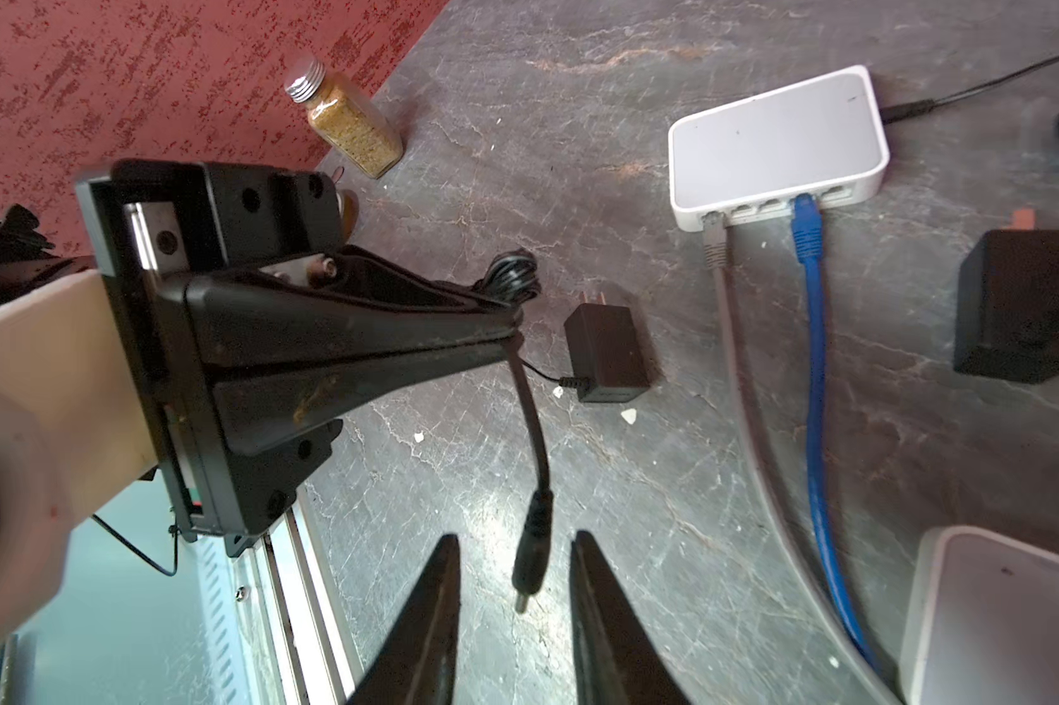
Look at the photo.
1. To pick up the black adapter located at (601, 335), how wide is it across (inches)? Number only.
1.6
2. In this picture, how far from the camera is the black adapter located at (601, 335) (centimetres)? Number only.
24.5
